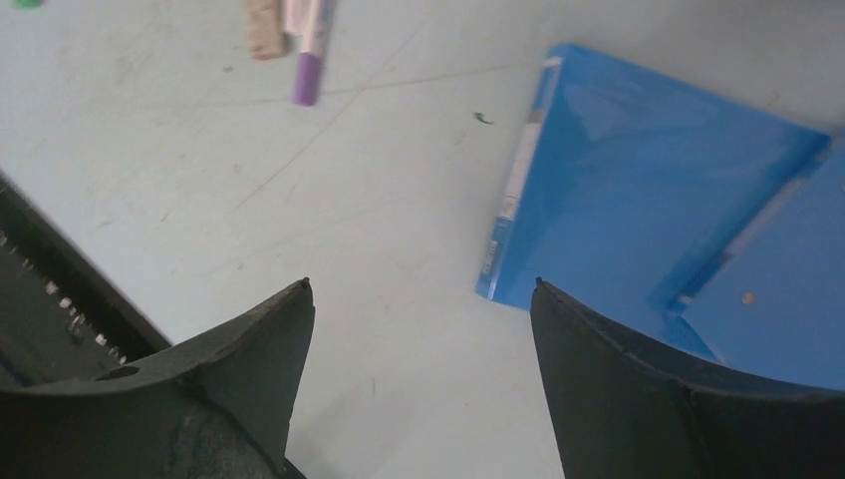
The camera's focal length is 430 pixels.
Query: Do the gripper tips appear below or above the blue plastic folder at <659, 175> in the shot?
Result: below
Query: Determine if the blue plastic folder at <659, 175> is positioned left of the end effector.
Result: no
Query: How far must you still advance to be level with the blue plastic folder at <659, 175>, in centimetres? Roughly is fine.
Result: 12 centimetres
